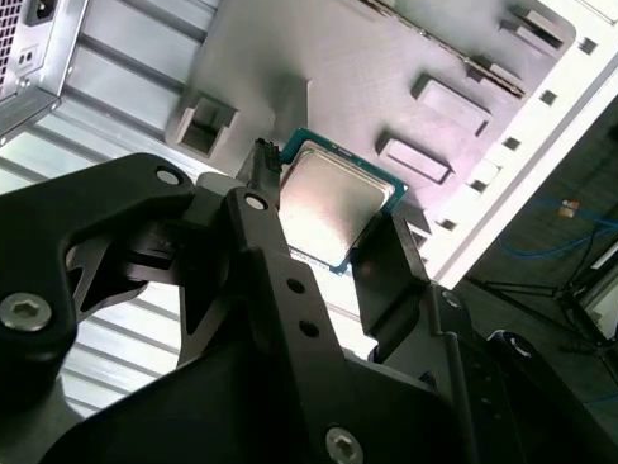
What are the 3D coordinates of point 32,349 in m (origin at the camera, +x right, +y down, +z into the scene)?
(-0.035, 0.015, 0.062)

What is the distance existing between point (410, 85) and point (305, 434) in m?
0.323

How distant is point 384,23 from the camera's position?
13.13 inches

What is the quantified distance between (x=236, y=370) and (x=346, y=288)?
0.377 metres

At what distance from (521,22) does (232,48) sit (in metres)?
0.189

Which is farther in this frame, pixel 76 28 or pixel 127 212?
pixel 76 28

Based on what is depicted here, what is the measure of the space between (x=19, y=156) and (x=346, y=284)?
28.8 centimetres

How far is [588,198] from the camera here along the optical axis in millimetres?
1357

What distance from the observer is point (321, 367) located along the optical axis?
0.253 feet

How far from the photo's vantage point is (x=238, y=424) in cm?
7.0

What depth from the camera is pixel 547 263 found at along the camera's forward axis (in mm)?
1457

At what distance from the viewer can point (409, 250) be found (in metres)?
0.143

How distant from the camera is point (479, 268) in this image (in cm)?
146.5

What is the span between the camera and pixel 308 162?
0.150m

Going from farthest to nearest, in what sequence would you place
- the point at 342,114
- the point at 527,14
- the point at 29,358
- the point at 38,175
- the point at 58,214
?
1. the point at 38,175
2. the point at 342,114
3. the point at 527,14
4. the point at 58,214
5. the point at 29,358

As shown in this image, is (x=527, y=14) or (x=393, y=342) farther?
(x=527, y=14)

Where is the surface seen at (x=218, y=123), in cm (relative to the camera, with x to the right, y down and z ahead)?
(-6.4, -7.7, 35.5)

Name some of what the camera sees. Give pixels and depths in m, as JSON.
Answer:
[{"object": "grey tray", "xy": [303, 50], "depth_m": 0.340}, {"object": "cpu", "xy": [336, 203], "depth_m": 0.156}]
